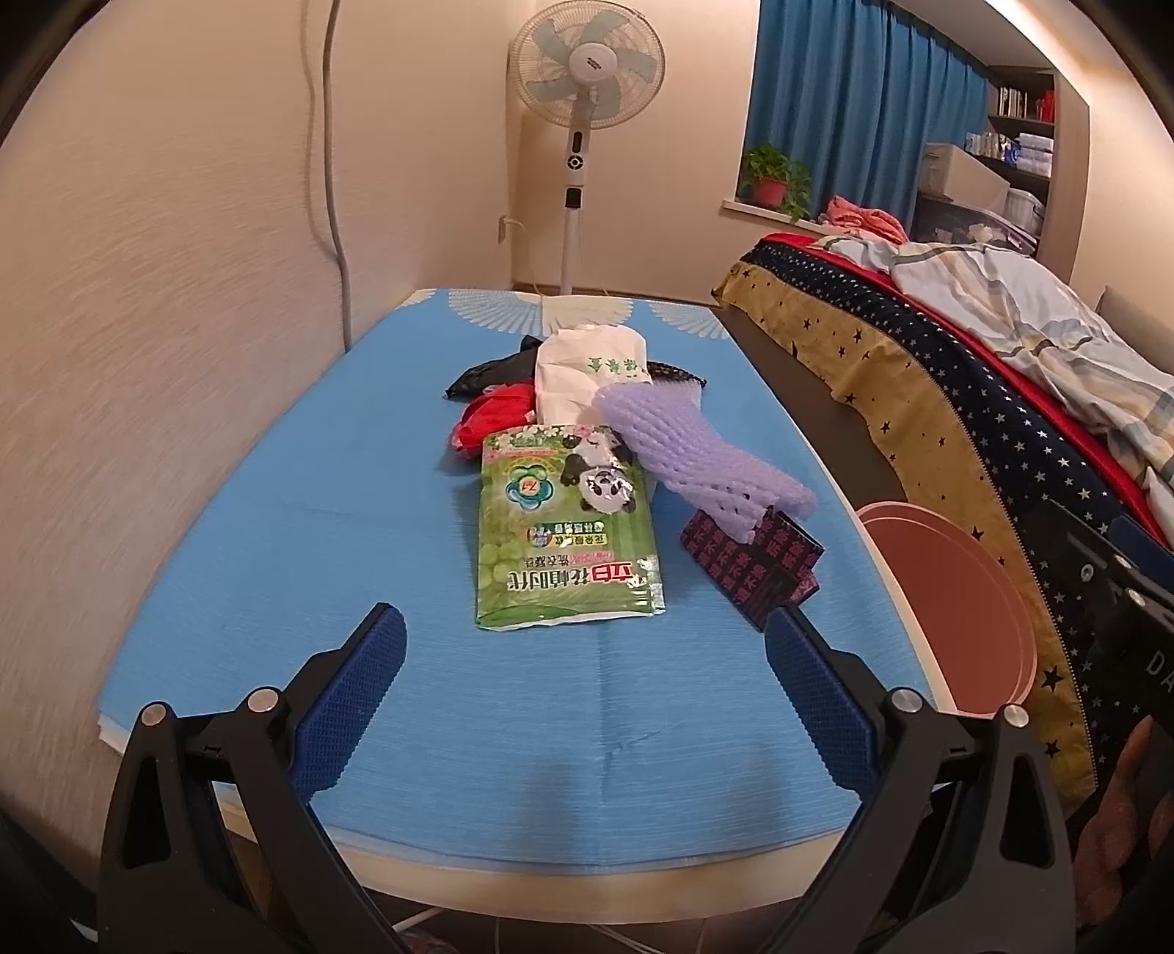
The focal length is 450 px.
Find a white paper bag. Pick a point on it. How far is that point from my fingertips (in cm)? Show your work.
Where the fingertips would meet: at (587, 597), depth ≈ 13.1 cm
White paper bag: at (588, 375), depth ≈ 30.9 cm
Forward = object depth − fingertip depth = 30.9 − 13.1 = 17.8 cm
Right of the fingertips ≈ 0.0 cm
Down from the fingertips ≈ -10.7 cm
Distance = √(forward² + right² + down²) = √(17.8² + 0.0² + (-10.7)²) = 20.8 cm
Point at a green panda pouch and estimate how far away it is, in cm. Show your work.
Position in the image: (566, 536)
Opposite edges: (477, 532), (652, 514)
Apparent span = √((652 − 477)² + (532 − 514)²) = 176 px
Actual span ≈ 9.9 cm
Distance from the camera = focal length × actual span ÷ apparent span = 450 × 9.9 ÷ 176 = 25.3 cm
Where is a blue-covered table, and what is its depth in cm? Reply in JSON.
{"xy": [367, 514], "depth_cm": 26.1}
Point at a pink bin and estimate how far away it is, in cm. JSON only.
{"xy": [947, 602], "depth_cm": 36.8}
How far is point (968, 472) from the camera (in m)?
0.373
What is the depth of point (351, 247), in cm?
39.0
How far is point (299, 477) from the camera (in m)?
0.274
